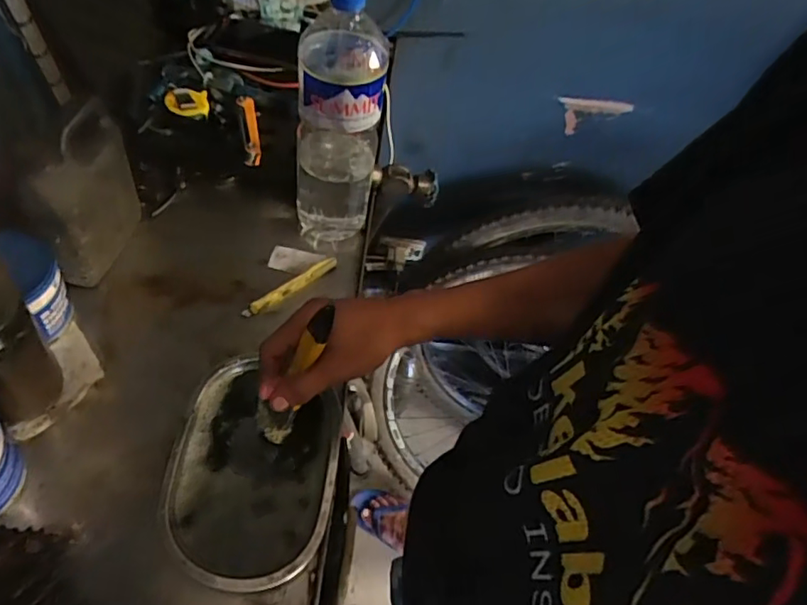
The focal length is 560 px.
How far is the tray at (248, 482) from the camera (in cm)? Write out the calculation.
Edge pixels: (251, 356), (251, 594)
Physical size ~ 23.2 cm
Apparent size = 594 - 356 = 238 px
Depth = focal length * physical size / apparent size = 560 * 23.2 / 238 = 54.6 cm
